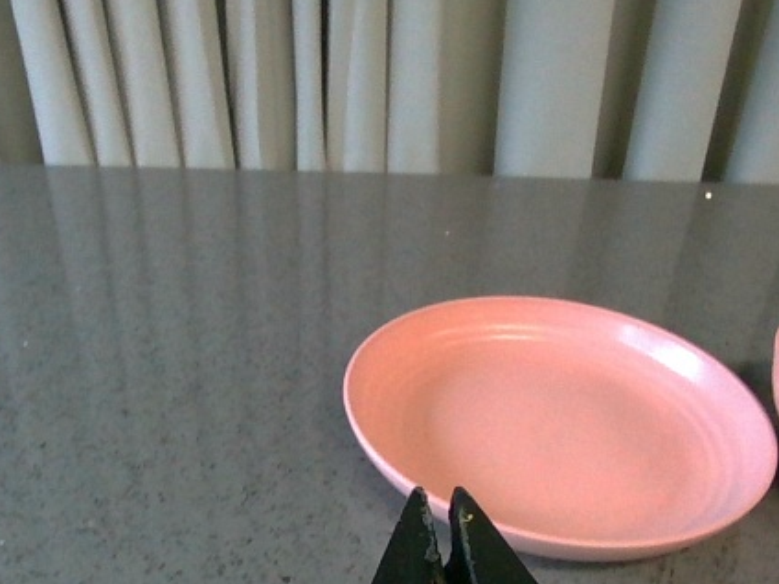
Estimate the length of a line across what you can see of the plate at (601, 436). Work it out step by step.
True size: about 18.4 cm
Edge pixels: (345, 386), (774, 471)
Apparent size = sqrt((774 - 345)^2 + (471 - 386)^2) = 437 px
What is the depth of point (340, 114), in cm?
69.2
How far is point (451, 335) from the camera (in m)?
0.410
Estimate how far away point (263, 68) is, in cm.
66.6
